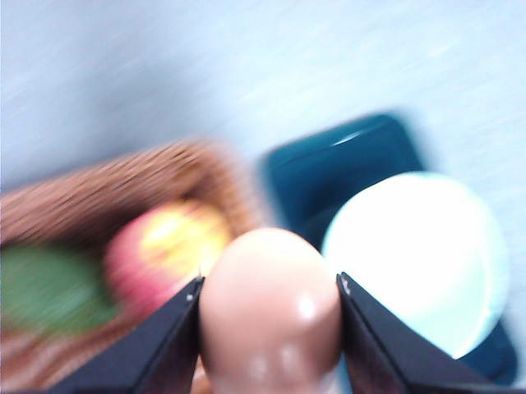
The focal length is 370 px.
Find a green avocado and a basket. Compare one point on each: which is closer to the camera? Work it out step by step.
Green avocado: at (55, 293), depth ≈ 22.2 cm
Basket: at (79, 208), depth ≈ 25.3 cm
Compare the depths: 22.2 < 25.3
Closer: green avocado
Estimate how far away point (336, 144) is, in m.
0.355
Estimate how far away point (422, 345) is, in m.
0.083
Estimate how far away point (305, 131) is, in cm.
35.5
